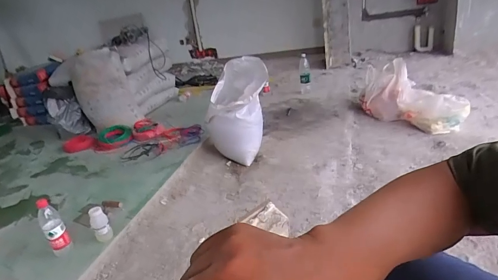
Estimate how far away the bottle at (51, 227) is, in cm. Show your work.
Endpoints: (38, 199), (66, 252)
True span ≈ 21.2 cm
Span in the image = √((66 − 38)² + (252 − 199)²) = 60 px
Focal length ≈ 330 px
Depth = focal length × true span ÷ span in the image = 330 × 21.2 ÷ 60 = 116.6 cm
